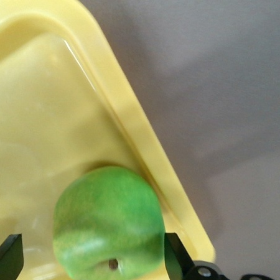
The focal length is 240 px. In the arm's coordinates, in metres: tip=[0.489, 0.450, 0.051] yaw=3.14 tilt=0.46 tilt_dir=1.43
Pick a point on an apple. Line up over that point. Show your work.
Apple: at (108, 233)
Spot straight below the gripper: (93, 238)
Offset right in the picture ≈ 0.011 m
Offset up in the picture ≈ 0.021 m
Picture right, in the arm's axes = (cos(yaw), sin(yaw)) = (cos(3.14), sin(3.14)) = (-1.000, 0.002)
Picture up, in the arm's axes = (-sin(yaw), cos(yaw)) = (-0.002, -1.000)
Move = offset right × picture right + offset up × picture up = 0.011 × (-1.000, 0.002) + 0.021 × (-0.002, -1.000) = (-0.011, -0.021) m
Goal = tip + move = (0.489, 0.450) + (-0.011, -0.021) = (0.478, 0.429) m
Length of the move = √((-0.011)² + (-0.021)²) = 0.024 m
Lined up before the move (within 0.02 m)? 0.024 ≥ 0.02, so no
